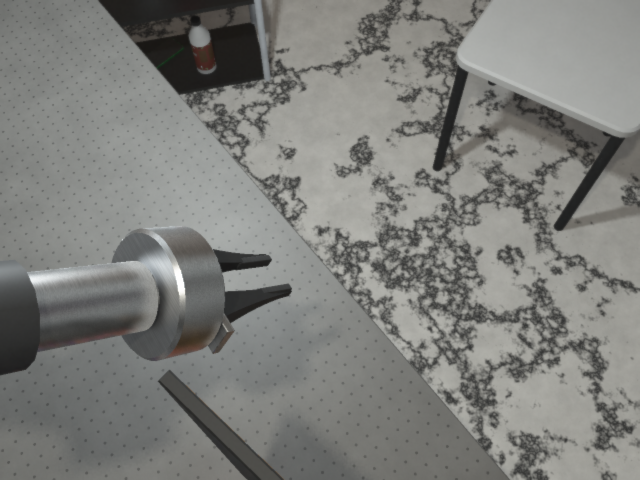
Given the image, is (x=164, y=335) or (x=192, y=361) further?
(x=192, y=361)

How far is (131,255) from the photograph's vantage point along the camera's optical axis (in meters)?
0.390

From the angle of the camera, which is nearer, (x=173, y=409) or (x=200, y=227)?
(x=173, y=409)

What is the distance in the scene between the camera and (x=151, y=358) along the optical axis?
1.259ft

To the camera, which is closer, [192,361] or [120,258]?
[120,258]

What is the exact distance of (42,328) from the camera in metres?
0.319

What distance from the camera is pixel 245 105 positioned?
6.568 feet

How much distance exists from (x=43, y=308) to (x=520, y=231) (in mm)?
1623

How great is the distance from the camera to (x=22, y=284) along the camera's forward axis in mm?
310

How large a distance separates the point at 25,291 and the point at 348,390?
0.528 metres

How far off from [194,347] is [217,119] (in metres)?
1.669

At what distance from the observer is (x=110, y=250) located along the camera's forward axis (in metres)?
0.872

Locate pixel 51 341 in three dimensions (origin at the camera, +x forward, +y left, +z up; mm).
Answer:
(328, 138, -52)

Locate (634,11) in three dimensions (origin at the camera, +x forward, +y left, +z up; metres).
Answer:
(1.534, -0.755, 0.548)

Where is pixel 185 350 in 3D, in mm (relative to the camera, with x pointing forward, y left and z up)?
(382, 80, -66)

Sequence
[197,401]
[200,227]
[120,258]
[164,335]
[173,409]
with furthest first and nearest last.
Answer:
[200,227]
[173,409]
[120,258]
[164,335]
[197,401]

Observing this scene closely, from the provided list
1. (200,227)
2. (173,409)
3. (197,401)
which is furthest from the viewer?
(200,227)

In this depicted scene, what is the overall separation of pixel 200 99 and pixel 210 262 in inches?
68.02

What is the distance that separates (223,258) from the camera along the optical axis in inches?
17.36

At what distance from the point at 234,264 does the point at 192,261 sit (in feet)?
0.260

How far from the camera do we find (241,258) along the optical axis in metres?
0.454

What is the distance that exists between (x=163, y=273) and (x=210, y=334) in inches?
1.87

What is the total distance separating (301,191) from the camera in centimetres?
185.3
